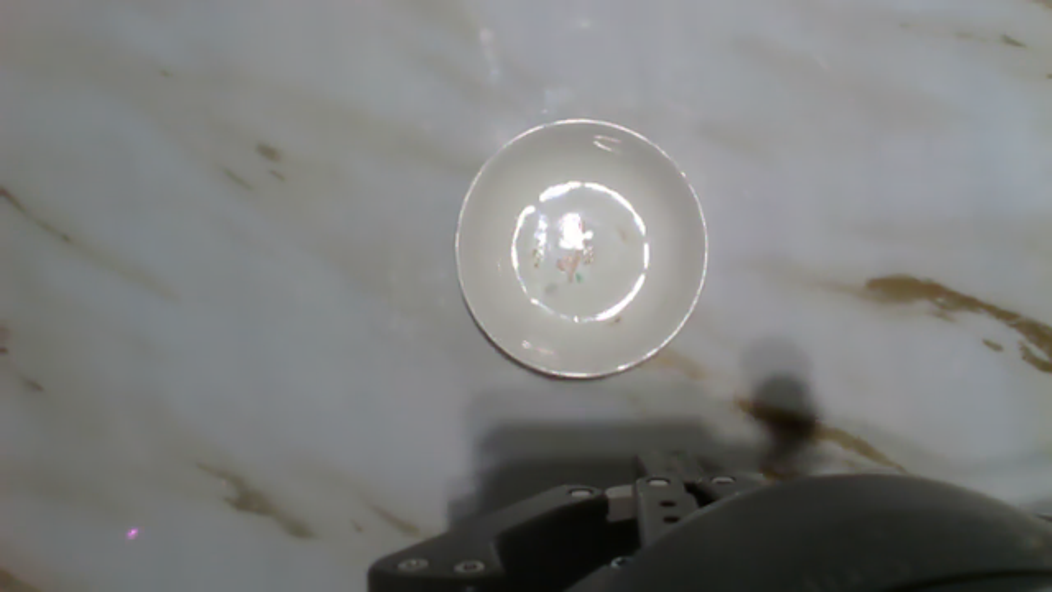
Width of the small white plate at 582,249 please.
10.2 centimetres
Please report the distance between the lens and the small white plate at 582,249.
31.4 centimetres
